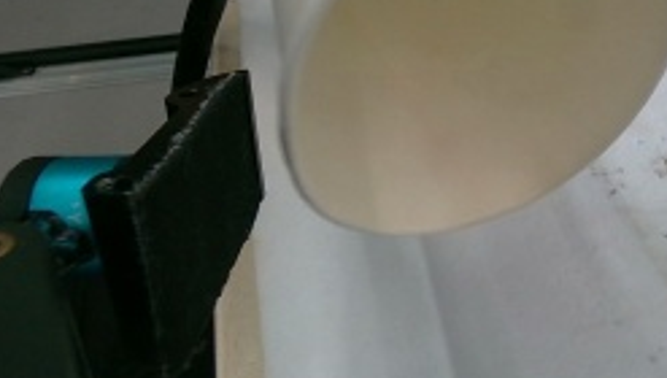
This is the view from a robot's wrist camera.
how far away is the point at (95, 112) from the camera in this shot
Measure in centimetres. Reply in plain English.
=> I'd estimate 164.9 cm.
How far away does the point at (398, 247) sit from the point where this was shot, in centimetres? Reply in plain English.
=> I'd say 22.4 cm.
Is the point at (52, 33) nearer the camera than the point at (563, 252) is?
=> No.
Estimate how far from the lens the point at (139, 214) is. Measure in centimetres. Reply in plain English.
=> 7.3 cm, roughly.
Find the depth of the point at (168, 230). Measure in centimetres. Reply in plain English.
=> 8.0 cm, roughly.
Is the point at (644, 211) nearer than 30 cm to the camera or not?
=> Yes.
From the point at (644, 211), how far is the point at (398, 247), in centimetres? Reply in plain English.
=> 9.8 cm
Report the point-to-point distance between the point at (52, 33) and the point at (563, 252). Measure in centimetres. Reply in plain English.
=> Estimated: 207.5 cm.
